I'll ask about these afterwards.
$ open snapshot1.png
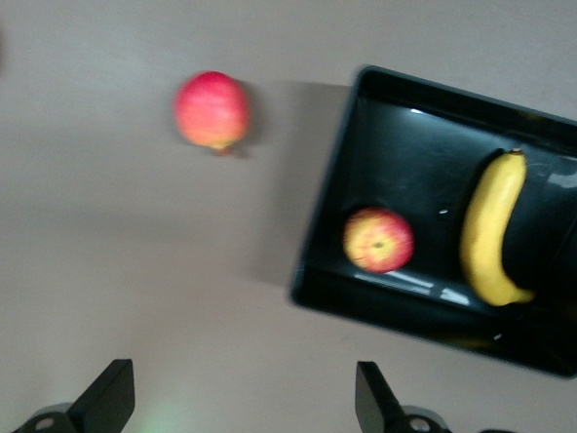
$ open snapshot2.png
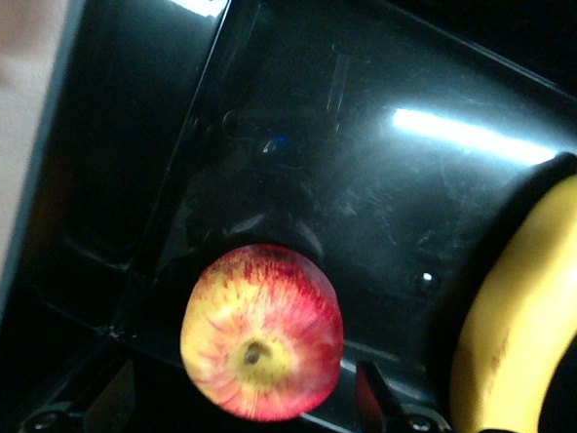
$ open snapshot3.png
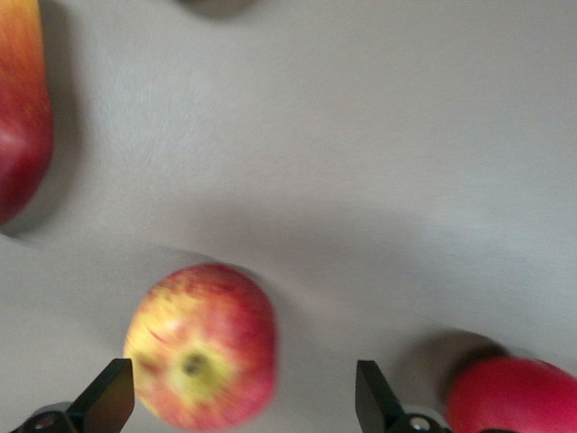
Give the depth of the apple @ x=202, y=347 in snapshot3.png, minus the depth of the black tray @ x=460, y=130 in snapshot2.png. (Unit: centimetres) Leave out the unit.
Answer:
-3.2
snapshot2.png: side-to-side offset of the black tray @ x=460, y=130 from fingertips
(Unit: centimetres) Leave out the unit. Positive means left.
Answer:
-10.4
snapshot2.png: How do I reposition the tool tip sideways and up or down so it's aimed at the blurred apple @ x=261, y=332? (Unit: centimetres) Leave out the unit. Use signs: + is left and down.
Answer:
-0.8, -2.8
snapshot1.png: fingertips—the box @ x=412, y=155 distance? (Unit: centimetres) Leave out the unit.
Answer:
36.3
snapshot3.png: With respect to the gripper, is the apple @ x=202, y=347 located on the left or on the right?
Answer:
left
